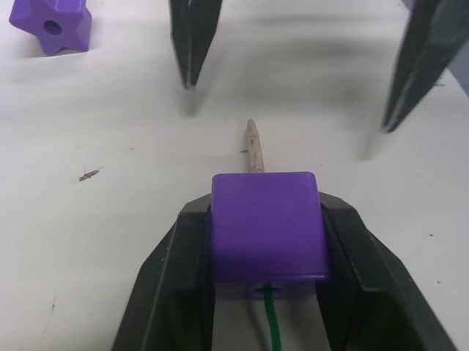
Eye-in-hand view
To grasp the purple block, what opening width is needed? A rough figure will do. Tell me briefly.
About 3 centimeters across.

Estimate how far from the lens the purple block is. A rough figure will do. Tell me briefly.
I'd estimate 7 centimeters.

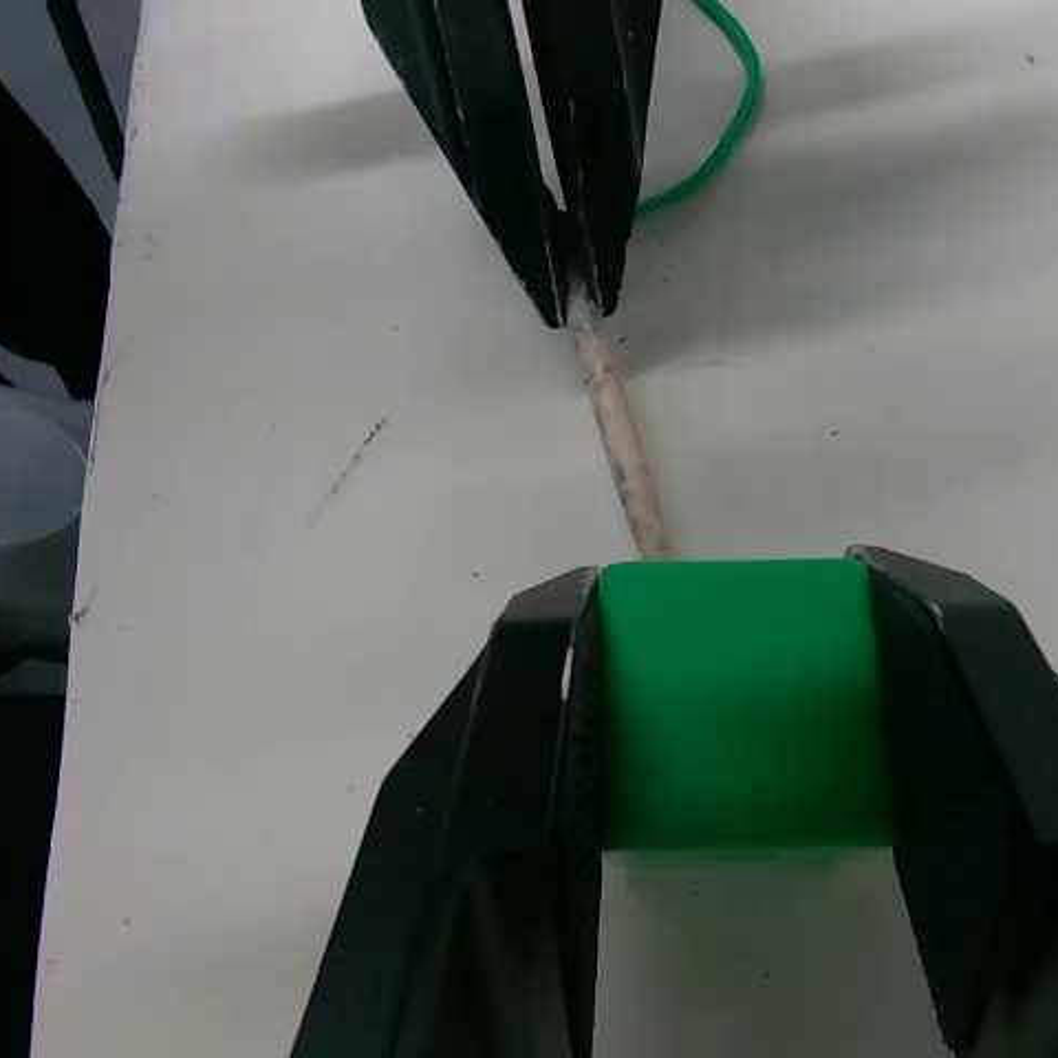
Estimate how far from the lens the darker green block is. A rough figure will do. Tell me briefly.
I'd estimate 8 centimeters.

